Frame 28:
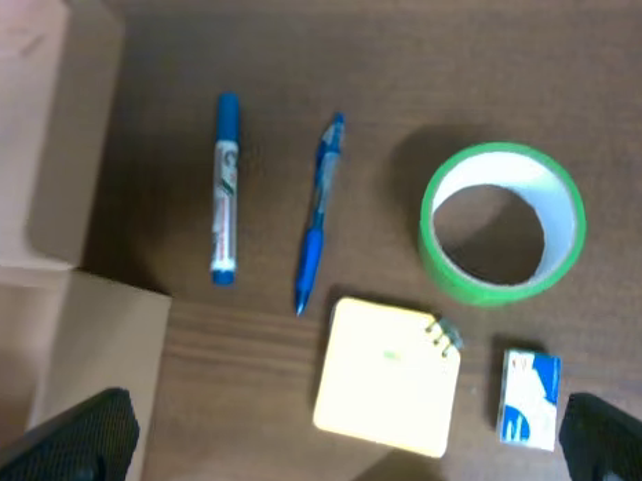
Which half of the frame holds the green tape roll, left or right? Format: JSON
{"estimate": "right"}
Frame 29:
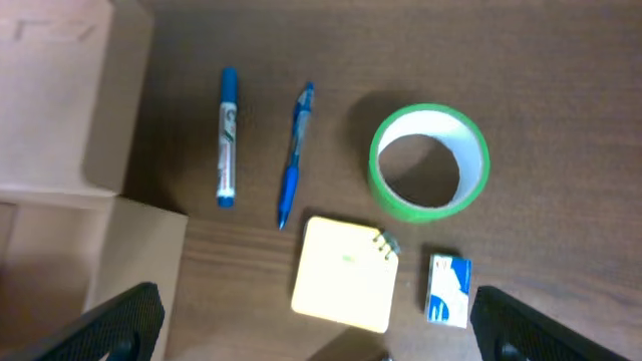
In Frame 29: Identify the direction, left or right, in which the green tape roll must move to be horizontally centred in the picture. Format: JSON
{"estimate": "left"}
